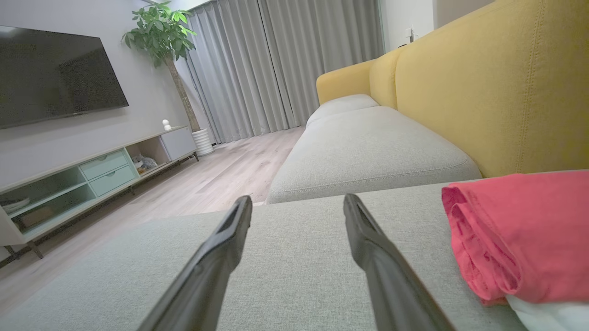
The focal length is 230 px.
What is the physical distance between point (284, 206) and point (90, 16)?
3.225 meters

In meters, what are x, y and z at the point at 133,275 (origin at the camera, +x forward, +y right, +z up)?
(0.345, -0.251, -0.142)

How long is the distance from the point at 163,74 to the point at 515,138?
147.83 inches

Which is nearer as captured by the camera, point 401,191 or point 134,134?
point 401,191

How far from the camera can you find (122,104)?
7.722ft

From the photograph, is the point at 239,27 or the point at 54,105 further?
the point at 239,27

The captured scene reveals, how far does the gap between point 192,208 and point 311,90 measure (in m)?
2.657

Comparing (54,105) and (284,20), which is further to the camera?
(284,20)

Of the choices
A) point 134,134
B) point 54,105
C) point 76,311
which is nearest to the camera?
point 76,311

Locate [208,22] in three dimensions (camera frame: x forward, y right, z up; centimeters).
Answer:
(331.6, -129.3, 240.6)

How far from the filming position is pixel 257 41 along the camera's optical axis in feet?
10.856

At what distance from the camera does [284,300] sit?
230mm

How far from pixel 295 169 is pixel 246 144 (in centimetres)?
283.7

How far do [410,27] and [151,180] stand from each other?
307.5 cm

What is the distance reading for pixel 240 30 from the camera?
10.784 feet

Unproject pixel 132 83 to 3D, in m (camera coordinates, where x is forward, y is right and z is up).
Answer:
(2.609, -1.907, 1.184)

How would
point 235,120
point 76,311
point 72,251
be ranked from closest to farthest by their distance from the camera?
point 76,311
point 72,251
point 235,120

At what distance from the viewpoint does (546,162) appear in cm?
42.3

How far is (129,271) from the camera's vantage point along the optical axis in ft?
1.180

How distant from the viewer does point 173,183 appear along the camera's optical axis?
2.324 m

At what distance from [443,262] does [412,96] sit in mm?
1060

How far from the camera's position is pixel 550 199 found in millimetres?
187

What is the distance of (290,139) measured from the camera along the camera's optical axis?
2.918m
